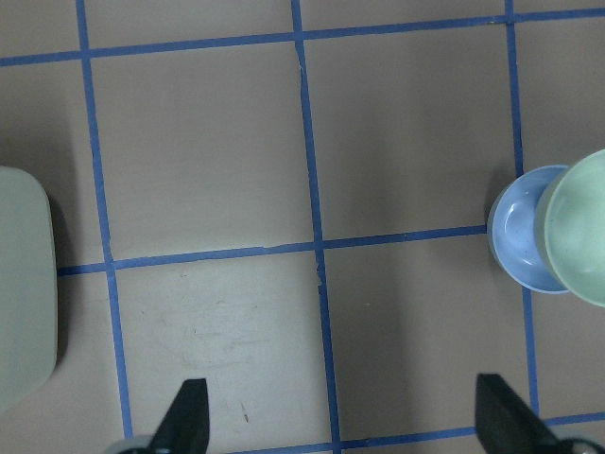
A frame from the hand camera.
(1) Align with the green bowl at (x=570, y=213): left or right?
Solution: right
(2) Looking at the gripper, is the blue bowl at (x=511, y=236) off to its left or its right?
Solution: right
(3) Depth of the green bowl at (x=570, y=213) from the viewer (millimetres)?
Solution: around 476 millimeters
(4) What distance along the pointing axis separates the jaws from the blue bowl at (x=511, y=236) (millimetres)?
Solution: around 341 millimeters
